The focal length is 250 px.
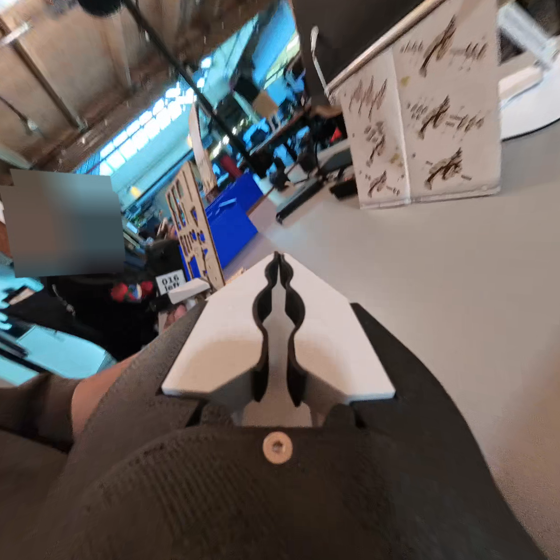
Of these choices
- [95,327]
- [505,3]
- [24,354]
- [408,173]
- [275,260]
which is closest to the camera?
[275,260]

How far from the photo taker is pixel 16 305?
1.025 metres

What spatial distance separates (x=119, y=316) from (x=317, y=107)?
1.142 meters

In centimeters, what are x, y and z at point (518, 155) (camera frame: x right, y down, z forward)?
(23.7, -12.3, 24.5)

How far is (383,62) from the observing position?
27.0 centimetres

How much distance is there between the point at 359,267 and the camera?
29.3cm

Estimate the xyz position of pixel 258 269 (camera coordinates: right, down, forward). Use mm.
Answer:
(-10, -4, 113)

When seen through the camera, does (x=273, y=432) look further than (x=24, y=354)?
No

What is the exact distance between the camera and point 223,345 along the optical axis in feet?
0.252

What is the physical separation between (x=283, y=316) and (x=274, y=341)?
0.123 ft

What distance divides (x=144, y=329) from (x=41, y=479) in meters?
0.880

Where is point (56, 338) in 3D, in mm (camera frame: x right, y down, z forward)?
(-3648, 963, 4055)

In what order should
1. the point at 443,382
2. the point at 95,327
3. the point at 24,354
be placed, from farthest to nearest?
the point at 95,327 > the point at 24,354 > the point at 443,382

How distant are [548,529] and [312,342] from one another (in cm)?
12.9

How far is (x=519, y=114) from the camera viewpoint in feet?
0.922

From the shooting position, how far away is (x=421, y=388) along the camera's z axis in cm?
6.6

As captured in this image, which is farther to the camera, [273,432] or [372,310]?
[372,310]

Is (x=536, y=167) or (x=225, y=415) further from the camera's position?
(x=536, y=167)

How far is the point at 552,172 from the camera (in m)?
0.208

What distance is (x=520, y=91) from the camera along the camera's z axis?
30.3cm

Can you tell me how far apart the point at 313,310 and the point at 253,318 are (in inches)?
0.87

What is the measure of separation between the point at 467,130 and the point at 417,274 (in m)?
0.143

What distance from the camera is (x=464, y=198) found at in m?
0.255
